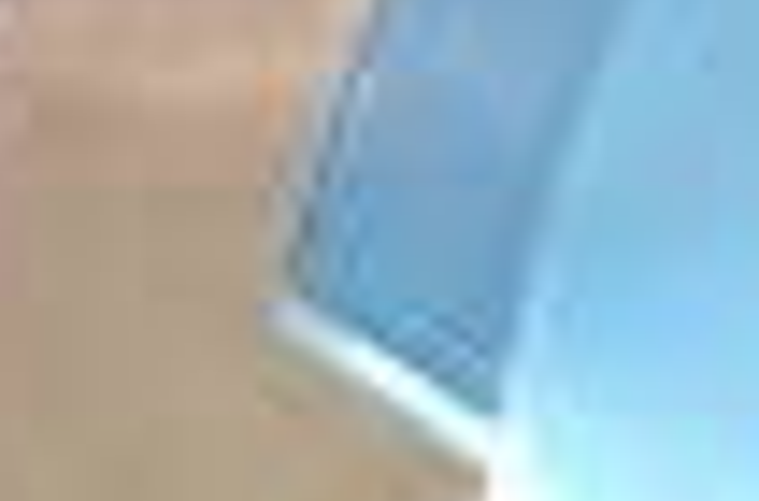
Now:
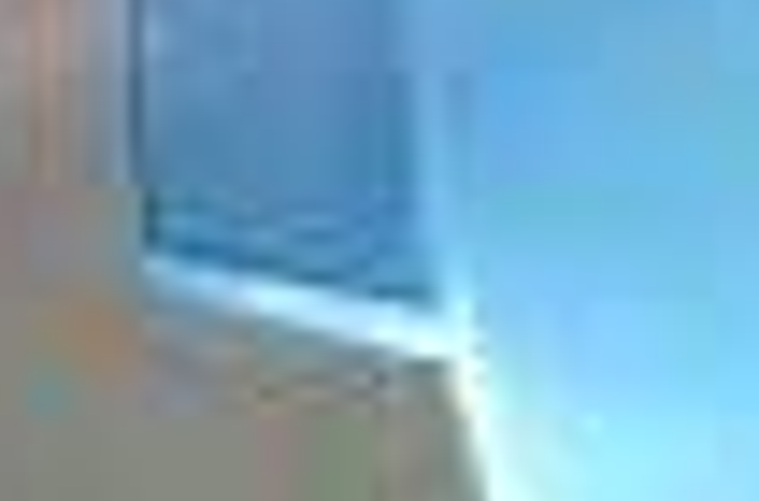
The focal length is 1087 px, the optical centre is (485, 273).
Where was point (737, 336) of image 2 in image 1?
out of view
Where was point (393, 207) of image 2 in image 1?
[501, 325]
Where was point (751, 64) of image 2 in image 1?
out of view
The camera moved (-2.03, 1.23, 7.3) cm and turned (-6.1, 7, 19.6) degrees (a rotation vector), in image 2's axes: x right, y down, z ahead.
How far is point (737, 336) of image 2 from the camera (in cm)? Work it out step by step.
Same point in image 1: out of view, so can't triangulate
Estimated depth ≈ 28.1 cm
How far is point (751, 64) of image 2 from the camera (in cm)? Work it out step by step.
Same point in image 1: out of view, so can't triangulate
Estimated depth ≈ 27.0 cm
